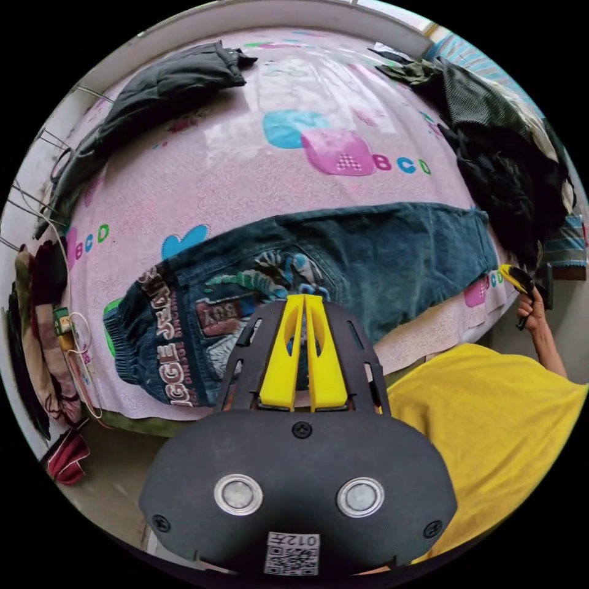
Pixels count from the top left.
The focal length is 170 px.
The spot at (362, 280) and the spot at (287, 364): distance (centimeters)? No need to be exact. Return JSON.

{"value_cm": 18}

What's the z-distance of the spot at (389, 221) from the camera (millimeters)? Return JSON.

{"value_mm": 222}

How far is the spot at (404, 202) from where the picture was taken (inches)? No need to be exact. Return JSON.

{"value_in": 9}

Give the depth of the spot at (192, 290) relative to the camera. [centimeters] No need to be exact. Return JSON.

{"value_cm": 19}

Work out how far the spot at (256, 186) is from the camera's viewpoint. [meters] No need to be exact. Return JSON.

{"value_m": 0.22}

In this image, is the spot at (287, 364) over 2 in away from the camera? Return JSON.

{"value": true}

